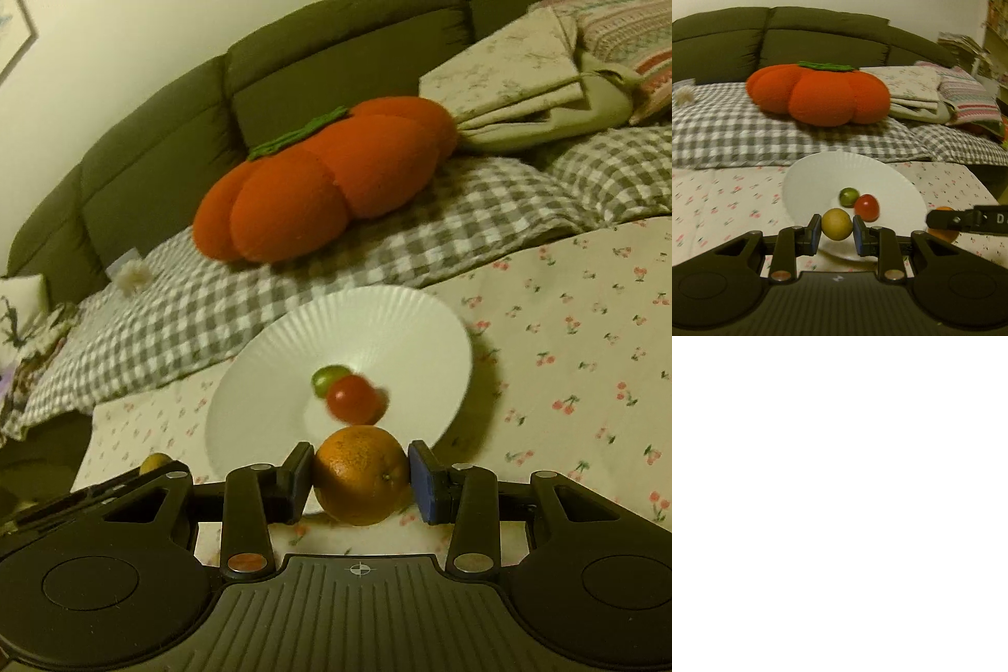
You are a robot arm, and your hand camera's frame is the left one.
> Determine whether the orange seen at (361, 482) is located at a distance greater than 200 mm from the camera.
No.
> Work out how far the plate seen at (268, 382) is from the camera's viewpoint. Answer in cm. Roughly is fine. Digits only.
33
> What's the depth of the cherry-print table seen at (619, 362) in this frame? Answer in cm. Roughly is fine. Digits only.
21
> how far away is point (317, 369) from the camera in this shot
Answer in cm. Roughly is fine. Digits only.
34
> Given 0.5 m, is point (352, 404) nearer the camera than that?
Yes.
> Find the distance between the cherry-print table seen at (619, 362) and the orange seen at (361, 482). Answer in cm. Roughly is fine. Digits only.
21
